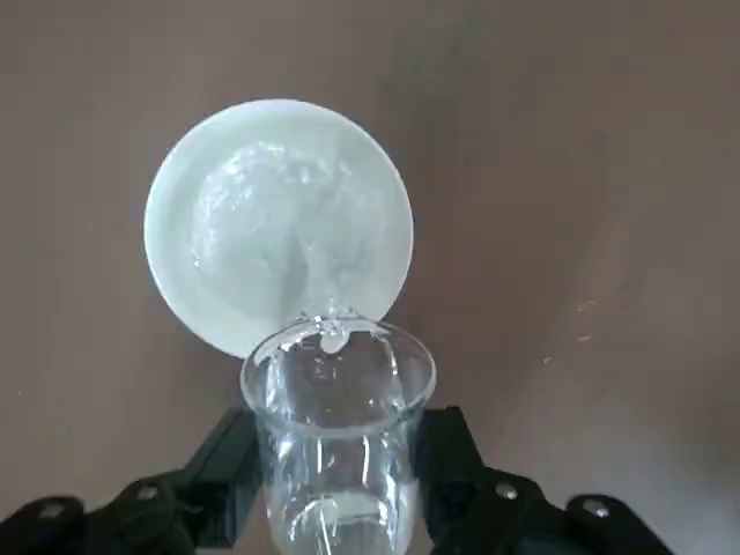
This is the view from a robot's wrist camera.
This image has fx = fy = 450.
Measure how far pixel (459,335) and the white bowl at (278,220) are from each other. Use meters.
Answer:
0.132 m.
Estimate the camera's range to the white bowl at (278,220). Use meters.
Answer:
0.229 m.
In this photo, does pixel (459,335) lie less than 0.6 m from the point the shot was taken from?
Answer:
Yep.
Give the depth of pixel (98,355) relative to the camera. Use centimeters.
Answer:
23.6 cm.
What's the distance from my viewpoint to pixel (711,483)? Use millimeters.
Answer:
356 mm.
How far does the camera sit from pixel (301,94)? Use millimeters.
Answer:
231 mm.
